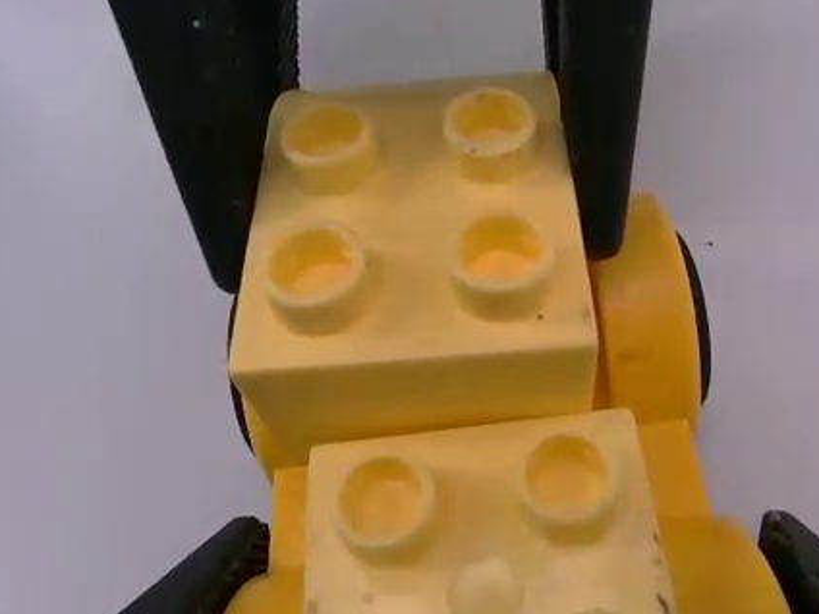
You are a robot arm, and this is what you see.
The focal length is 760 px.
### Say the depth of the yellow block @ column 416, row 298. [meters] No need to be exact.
roughly 0.07 meters

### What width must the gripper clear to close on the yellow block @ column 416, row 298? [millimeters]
roughly 32 millimeters

